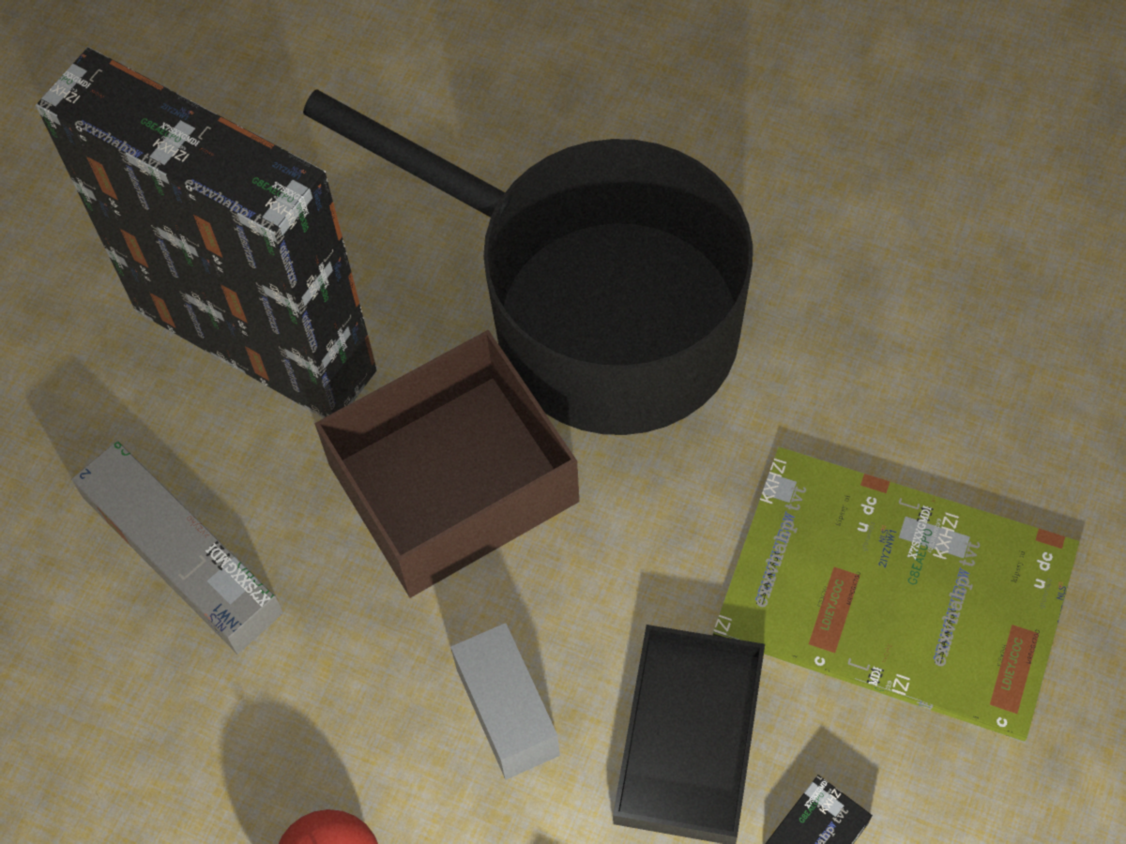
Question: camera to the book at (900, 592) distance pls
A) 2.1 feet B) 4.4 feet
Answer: B

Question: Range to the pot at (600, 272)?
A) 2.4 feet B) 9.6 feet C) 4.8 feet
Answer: C

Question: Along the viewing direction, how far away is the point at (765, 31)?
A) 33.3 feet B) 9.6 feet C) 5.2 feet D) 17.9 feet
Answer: C

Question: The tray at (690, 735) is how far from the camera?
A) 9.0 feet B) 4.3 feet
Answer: B

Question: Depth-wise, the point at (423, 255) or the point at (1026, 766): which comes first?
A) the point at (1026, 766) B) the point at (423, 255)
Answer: A

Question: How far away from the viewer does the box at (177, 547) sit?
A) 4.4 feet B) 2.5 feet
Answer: A

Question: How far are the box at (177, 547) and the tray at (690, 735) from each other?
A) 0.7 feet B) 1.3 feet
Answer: B

